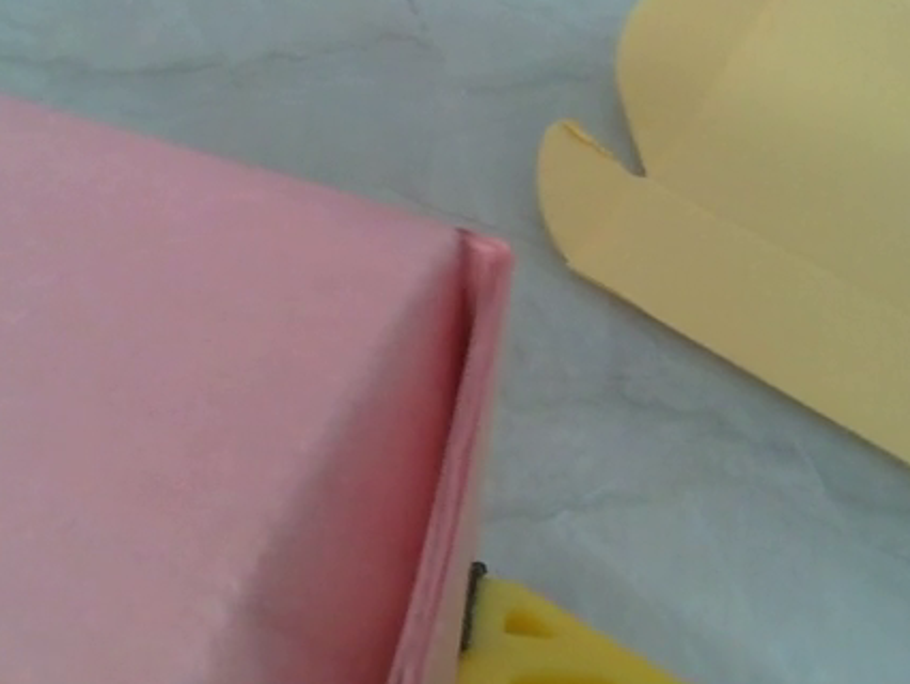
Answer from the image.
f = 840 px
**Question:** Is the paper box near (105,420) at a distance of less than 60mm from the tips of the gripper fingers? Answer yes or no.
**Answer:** yes

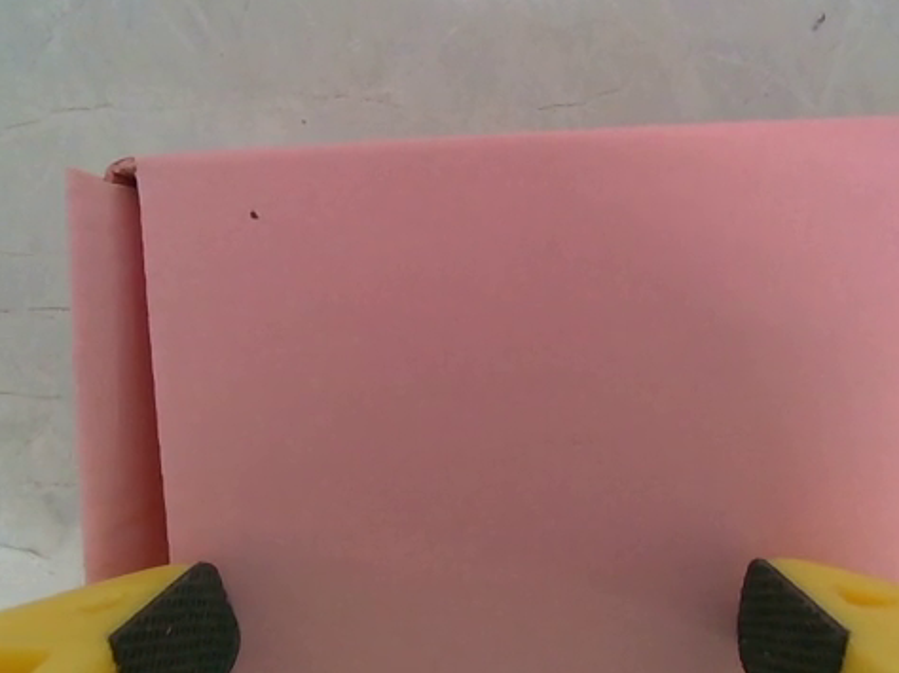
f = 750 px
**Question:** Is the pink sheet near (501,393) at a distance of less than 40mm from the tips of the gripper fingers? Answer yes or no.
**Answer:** yes

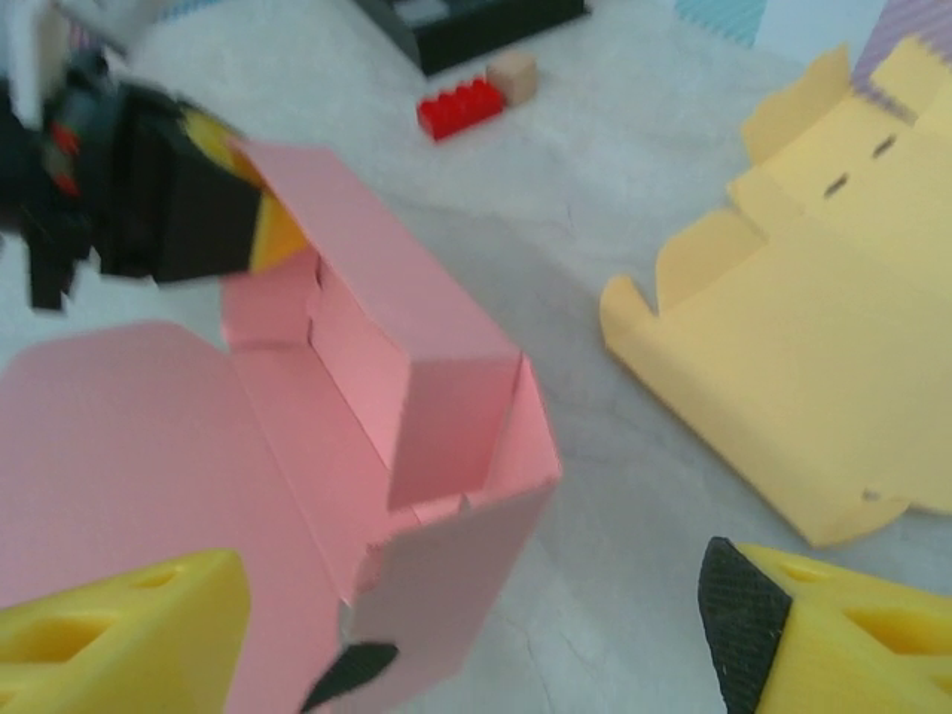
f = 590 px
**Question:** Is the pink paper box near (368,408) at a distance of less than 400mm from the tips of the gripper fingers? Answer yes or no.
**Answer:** yes

